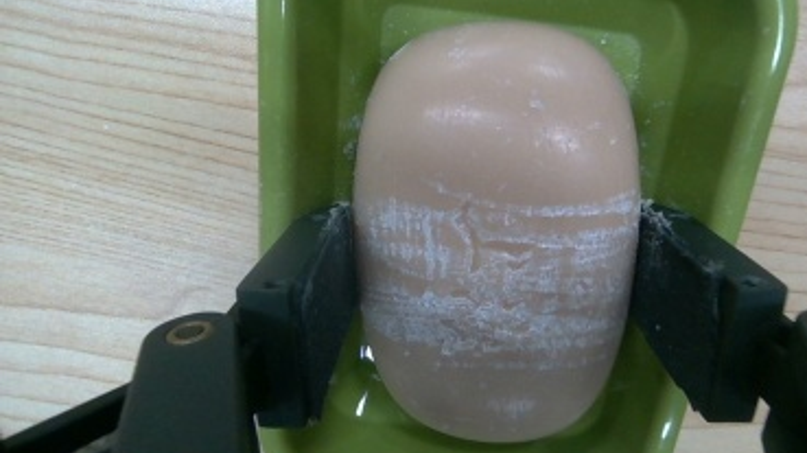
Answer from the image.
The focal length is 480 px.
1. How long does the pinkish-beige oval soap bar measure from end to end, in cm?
7.4 cm
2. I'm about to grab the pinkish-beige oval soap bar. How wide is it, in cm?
4.7 cm
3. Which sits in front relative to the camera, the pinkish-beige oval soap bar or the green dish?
The pinkish-beige oval soap bar
